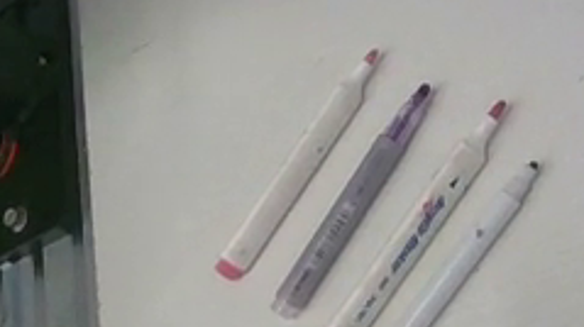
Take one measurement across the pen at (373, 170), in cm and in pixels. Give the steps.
Physical span ≈ 10.5 cm
Opposite edges: (281, 315), (429, 85)
Span in the image = √((429 − 281)² + (315 − 85)²) = 274 px
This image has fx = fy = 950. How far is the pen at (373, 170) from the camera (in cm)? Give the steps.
Distance = focal length × physical span ÷ span in the image = 950 × 10.5 ÷ 274 = 36.4 cm
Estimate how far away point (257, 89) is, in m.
0.425
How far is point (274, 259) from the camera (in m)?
0.395
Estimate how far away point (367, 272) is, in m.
0.352
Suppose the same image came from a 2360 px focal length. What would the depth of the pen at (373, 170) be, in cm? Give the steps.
Distance = focal length × physical span ÷ span in the image = 2360 × 10.5 ÷ 274 = 90.4 cm
